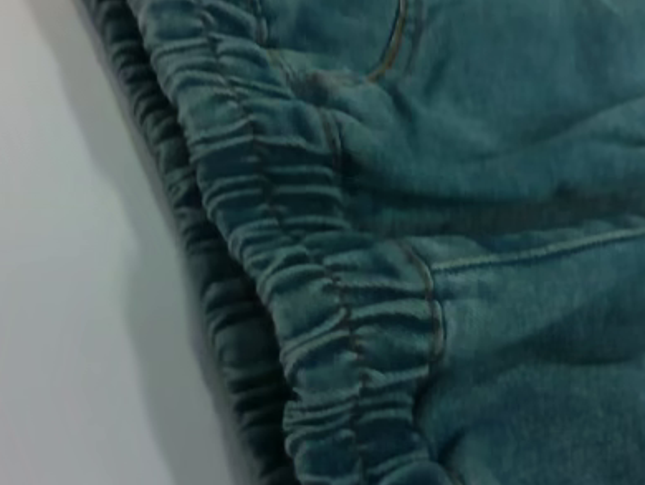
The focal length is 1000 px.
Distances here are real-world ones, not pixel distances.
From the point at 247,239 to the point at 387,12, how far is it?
122 millimetres

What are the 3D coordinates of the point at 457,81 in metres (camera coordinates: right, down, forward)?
(0.045, -0.054, 0.340)

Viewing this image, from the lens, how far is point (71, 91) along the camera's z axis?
252mm

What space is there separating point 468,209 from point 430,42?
0.278ft

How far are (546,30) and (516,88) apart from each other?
0.043 metres

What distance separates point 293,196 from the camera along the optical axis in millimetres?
251

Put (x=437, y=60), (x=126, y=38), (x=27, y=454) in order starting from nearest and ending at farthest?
(x=27, y=454), (x=126, y=38), (x=437, y=60)

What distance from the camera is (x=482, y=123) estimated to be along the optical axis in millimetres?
335

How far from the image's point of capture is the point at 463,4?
359 millimetres

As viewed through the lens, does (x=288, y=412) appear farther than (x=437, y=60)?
No

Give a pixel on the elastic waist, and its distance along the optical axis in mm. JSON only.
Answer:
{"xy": [323, 307], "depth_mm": 232}

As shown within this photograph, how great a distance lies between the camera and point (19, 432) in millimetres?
194

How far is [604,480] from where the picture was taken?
256 millimetres

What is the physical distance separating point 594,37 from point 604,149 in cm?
10.6

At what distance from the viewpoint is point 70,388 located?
205 mm

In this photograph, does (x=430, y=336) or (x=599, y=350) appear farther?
(x=599, y=350)

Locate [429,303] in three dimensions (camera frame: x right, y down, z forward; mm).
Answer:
(26, 15, 248)

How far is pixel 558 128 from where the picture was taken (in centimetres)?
35.3
